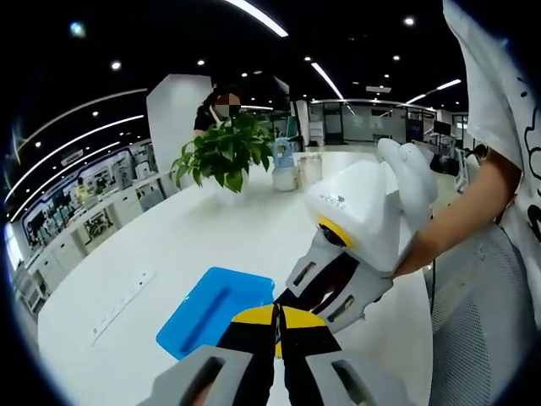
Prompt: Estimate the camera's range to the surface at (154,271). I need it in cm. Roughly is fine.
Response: 36

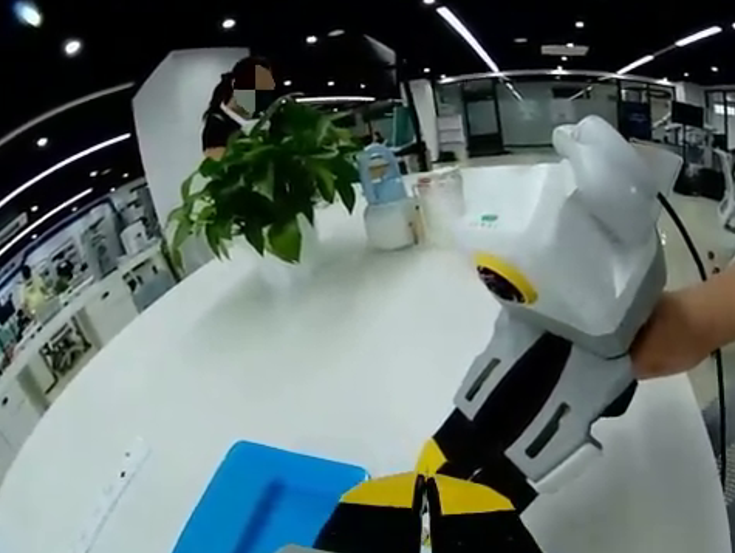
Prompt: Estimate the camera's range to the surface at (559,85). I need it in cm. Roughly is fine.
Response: 432

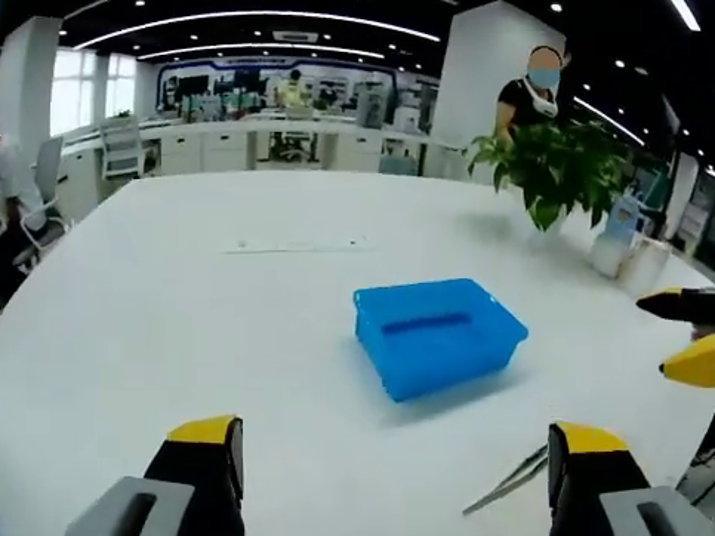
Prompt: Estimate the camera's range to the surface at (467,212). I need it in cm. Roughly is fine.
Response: 83

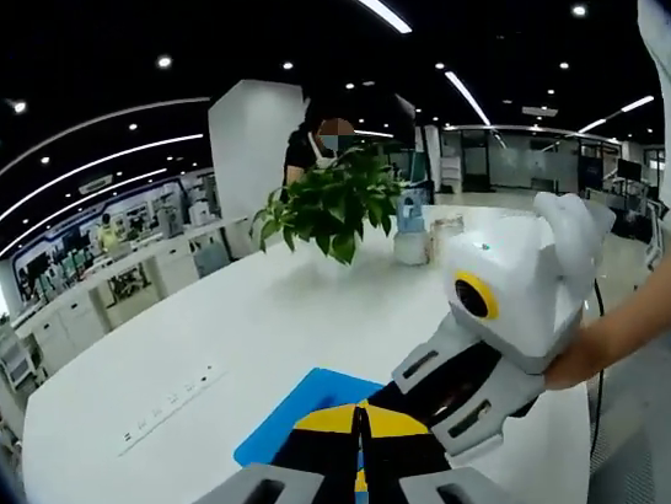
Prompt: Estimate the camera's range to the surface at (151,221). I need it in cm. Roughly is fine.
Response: 441

